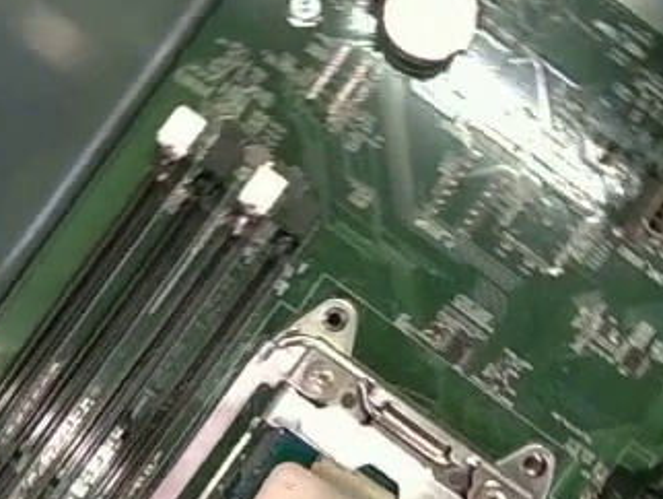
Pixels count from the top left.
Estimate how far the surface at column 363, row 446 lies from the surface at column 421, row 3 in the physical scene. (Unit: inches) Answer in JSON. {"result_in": 3.9}
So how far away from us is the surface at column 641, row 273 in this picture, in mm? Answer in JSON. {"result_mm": 193}
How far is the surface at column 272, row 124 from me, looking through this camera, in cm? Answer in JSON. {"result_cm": 18.7}
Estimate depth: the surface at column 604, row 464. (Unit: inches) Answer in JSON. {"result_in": 7.5}
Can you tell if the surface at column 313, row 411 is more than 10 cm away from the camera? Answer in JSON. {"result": true}
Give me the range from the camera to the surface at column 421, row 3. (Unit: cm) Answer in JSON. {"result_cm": 18.5}
